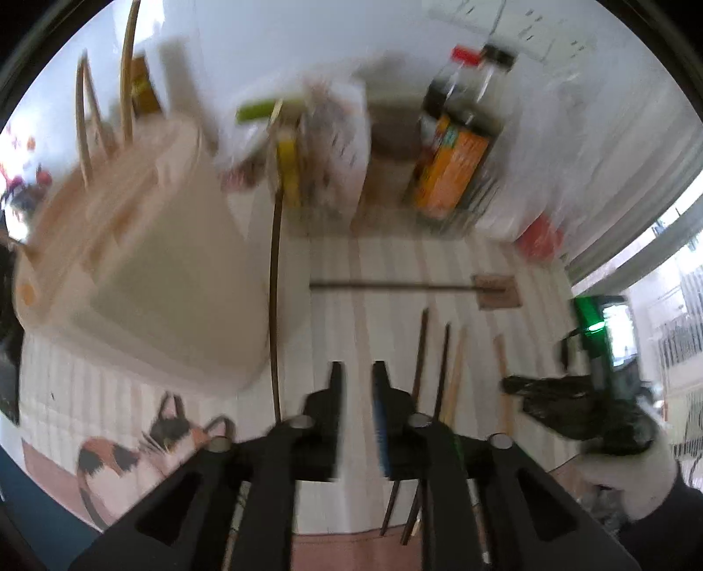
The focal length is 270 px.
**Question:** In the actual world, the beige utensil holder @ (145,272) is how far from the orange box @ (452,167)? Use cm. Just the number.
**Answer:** 27.6

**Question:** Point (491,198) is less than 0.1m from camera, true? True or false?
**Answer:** false

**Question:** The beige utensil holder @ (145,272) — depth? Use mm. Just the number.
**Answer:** 86

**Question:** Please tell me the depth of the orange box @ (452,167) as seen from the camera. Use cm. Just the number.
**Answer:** 24.4

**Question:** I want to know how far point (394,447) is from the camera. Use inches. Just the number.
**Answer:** 2.8

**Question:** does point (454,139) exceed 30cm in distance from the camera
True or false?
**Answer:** false

